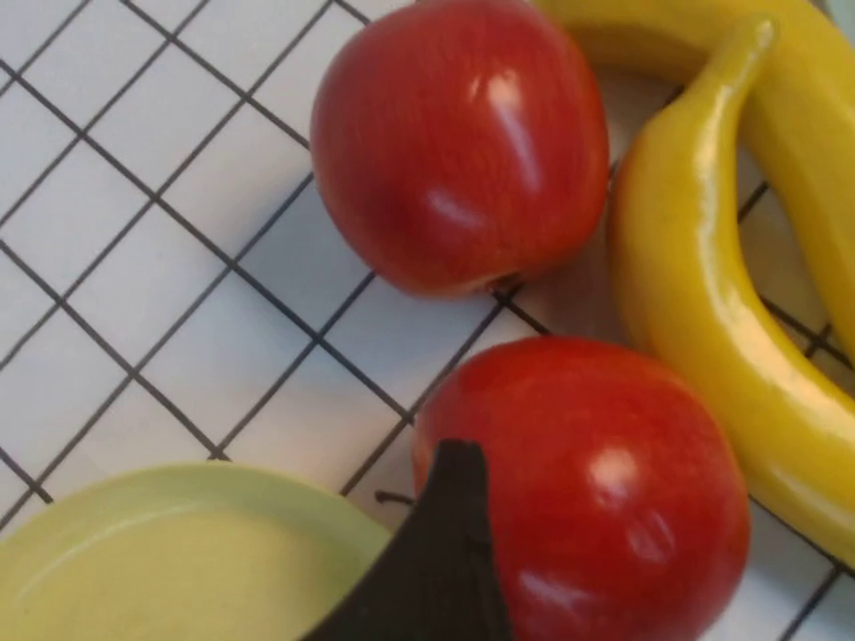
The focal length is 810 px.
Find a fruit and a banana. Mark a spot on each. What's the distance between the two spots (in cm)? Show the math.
Fruit: pixel (461, 139), depth: about 19.5 cm
Banana: pixel (799, 110), depth: about 22.3 cm
Offset across the image: about 9.5 cm
Depth offset = 22.3 - 19.5 = 2.8 cm
Straight-line distance = sqrt(offset across the image^2 + depth offset^2) = sqrt(9.5^2 + 2.8^2) = 9.9 cm
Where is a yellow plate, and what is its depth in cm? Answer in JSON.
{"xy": [197, 550], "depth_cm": 24.9}
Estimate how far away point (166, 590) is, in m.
0.248
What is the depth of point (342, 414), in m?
0.259
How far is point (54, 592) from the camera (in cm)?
25.1
